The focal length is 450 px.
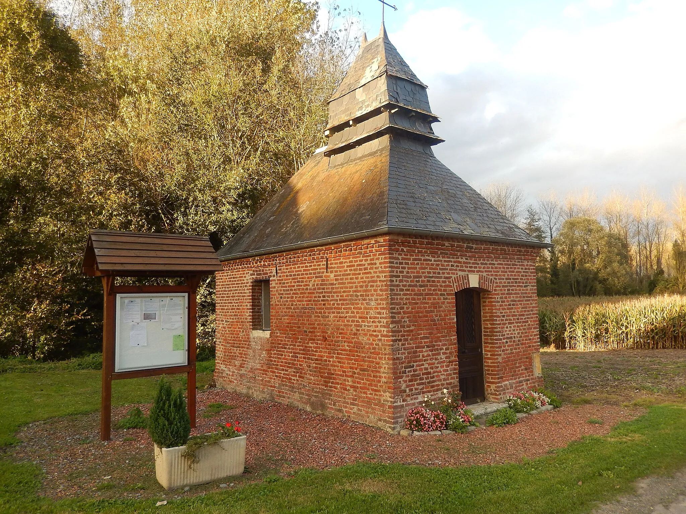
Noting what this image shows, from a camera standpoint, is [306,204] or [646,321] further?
[646,321]

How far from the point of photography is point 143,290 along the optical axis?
7238 mm

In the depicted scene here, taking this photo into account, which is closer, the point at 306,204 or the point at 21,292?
the point at 306,204

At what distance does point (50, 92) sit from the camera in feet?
54.6

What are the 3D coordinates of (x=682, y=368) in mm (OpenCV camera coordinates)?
(9302, 3073, 12273)

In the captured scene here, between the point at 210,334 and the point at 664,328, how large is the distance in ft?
57.5

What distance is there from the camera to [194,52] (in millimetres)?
16844

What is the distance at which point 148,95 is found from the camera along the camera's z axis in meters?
16.1

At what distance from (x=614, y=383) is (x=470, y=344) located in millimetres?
4733

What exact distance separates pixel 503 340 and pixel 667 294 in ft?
60.1

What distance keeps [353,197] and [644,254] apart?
47.7 m

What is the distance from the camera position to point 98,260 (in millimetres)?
6578

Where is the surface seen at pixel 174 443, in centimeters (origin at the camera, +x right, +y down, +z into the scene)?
(-192, 213, 509)

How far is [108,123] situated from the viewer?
16.7m

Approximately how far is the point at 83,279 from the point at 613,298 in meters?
25.8

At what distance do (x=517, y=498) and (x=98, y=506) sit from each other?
4.28 meters

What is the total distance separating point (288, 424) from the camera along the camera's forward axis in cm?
782

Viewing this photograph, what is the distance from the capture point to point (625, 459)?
564 cm

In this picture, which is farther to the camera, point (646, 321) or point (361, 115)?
point (646, 321)

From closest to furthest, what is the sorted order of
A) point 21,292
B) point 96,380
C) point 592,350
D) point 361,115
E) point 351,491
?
point 351,491 < point 361,115 < point 96,380 < point 21,292 < point 592,350

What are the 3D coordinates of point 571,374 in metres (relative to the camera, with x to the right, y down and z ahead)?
(6.30, 3.23, 12.32)

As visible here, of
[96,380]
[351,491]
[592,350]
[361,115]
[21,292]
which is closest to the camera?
[351,491]

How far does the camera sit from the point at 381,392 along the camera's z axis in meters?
7.25
